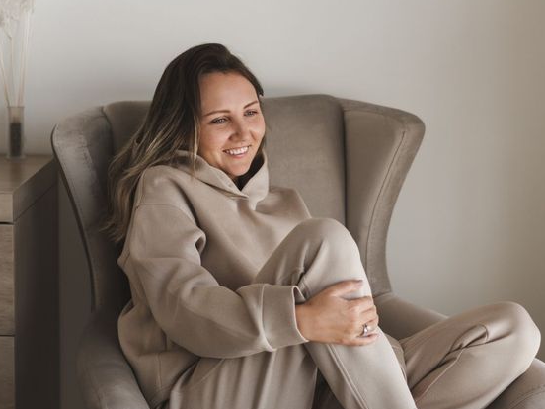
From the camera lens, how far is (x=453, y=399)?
63.8 inches

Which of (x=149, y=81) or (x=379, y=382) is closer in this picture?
(x=379, y=382)

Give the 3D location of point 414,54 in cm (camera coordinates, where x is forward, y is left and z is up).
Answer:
(233, -35, 37)

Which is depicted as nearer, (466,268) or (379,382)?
(379,382)

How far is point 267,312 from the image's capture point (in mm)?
1517

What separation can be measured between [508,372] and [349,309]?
321 millimetres

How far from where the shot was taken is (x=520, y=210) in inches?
96.0

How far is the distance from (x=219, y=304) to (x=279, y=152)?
595mm

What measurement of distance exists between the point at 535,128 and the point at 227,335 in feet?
3.97

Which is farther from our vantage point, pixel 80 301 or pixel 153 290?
pixel 80 301

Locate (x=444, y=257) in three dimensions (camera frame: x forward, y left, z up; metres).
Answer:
(2.46, -0.45, -0.14)

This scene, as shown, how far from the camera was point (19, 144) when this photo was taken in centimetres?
220

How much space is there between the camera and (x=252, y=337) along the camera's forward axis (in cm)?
151

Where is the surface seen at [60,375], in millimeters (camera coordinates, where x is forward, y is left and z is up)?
(2441, 552, -446)

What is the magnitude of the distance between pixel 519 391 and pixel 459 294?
0.88 m

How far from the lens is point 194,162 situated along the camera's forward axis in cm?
179

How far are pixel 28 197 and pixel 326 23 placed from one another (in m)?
0.84

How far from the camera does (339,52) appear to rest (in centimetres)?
232

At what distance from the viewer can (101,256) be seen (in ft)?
6.20

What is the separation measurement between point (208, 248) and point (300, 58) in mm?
723

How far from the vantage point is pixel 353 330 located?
4.99ft
